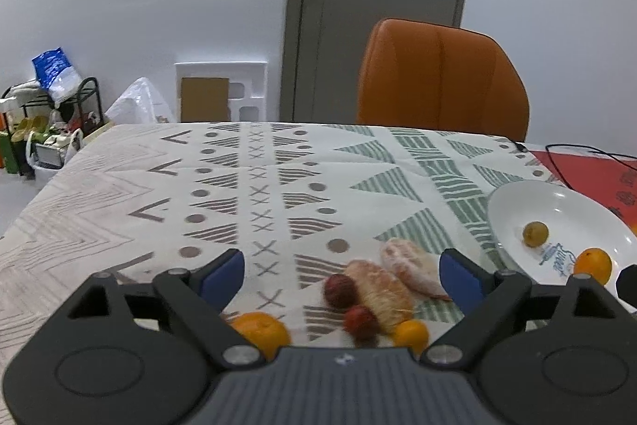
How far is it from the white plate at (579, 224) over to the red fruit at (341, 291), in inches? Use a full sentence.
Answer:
A string stretched from the white plate at (579, 224) to the red fruit at (341, 291) would measure 11.9 inches.
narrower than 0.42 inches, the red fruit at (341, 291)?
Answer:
nope
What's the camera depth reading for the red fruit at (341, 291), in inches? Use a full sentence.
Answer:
Measured from the camera, the red fruit at (341, 291) is 9.3 inches away.
